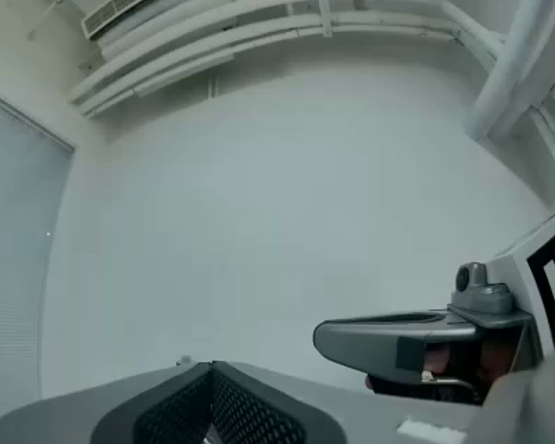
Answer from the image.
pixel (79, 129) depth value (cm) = 120.1
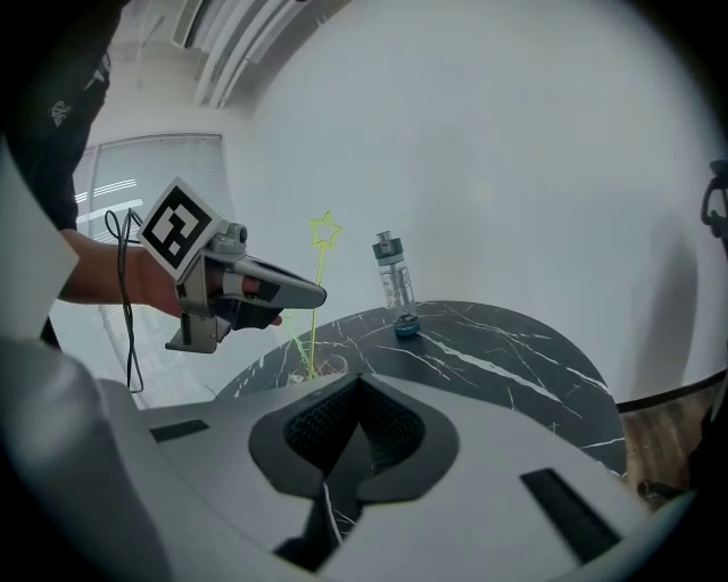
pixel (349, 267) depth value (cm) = 85.8
